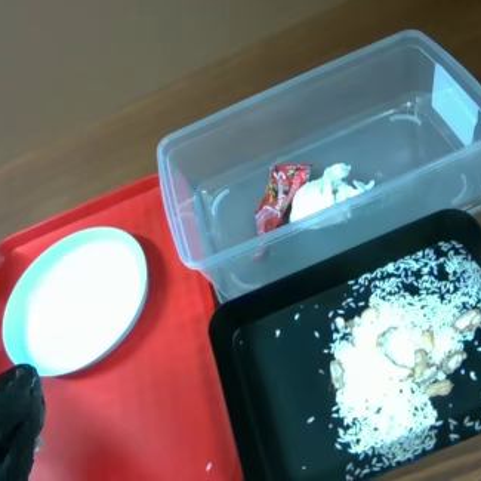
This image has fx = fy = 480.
the red tray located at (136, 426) offset from fingertips along pointing direction:
0.254 metres
lateral and vertical gripper move to the red tray:
left 0.130 metres, then down 0.301 metres
